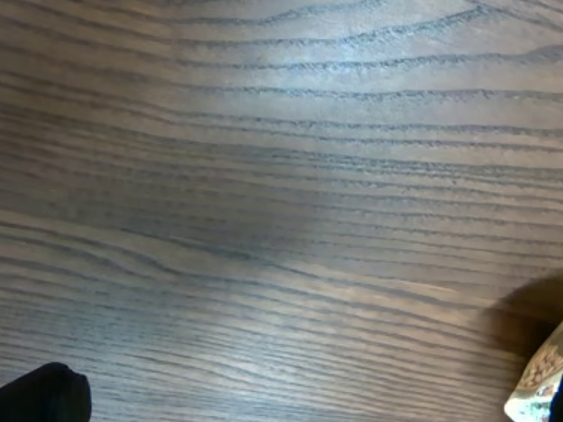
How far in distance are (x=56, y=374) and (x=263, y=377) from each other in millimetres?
145

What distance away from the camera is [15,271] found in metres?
0.20

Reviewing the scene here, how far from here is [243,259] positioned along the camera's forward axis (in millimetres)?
207

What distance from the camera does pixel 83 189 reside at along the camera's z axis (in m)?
0.19

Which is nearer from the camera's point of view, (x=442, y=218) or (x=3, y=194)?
(x=3, y=194)

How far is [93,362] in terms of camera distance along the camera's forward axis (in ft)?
0.70

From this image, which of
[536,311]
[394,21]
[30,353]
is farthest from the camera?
[536,311]

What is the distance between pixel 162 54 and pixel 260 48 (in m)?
0.04

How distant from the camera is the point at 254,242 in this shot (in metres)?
0.21

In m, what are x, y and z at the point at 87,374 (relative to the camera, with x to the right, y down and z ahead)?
(-0.083, 0.071, 0.215)

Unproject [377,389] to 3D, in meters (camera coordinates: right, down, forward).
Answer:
(0.047, 0.087, 0.234)

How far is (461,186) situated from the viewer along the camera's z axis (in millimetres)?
208

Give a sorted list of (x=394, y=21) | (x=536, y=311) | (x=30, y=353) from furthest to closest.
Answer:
(x=536, y=311), (x=30, y=353), (x=394, y=21)

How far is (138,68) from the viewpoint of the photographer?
18.2 centimetres

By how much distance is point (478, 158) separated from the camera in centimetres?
20.5

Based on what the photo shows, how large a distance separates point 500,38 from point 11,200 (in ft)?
0.66

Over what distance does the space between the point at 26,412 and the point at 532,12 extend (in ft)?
0.69

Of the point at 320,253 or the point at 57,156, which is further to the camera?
the point at 320,253

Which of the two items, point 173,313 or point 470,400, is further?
point 470,400

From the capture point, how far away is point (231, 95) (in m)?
0.19

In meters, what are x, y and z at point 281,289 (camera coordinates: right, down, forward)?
(0.000, 0.034, 0.213)

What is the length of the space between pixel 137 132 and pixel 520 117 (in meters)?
0.16

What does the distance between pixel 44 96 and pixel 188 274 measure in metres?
0.09
